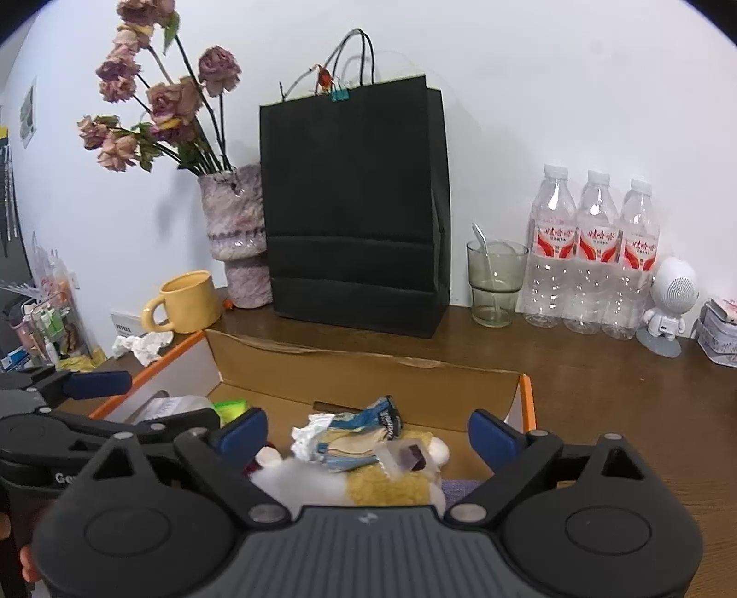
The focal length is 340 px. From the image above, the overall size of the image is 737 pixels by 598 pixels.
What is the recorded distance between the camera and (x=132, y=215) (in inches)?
31.28

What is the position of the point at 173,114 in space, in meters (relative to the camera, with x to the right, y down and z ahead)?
(-0.268, -0.294, 0.339)

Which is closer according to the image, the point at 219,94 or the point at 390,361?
the point at 390,361

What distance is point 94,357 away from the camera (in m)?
1.411

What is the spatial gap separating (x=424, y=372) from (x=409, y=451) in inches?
3.97

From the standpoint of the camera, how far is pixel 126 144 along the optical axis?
1.239 ft

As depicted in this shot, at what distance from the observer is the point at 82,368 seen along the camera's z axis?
1.355 metres

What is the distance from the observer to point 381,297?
0.455m

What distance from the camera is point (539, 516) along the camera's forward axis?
51mm

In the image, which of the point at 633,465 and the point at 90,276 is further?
the point at 90,276

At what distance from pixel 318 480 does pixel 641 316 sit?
0.494 metres

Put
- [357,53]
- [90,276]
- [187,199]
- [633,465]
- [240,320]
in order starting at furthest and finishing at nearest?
[90,276], [187,199], [240,320], [357,53], [633,465]

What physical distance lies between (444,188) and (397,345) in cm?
21.9

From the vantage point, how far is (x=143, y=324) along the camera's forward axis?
0.465 meters

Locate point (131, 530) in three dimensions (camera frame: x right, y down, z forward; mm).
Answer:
(-42, 35, 41)

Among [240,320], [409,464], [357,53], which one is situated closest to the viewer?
[409,464]

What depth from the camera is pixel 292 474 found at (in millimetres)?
189

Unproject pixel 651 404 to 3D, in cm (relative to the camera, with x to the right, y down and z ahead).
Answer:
(32.2, 8.5, 28.9)

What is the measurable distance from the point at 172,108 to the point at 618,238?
0.621 m

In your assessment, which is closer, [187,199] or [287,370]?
[287,370]

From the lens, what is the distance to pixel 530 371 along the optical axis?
374 millimetres

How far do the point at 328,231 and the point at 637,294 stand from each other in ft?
1.470

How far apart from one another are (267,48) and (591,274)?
0.641 meters
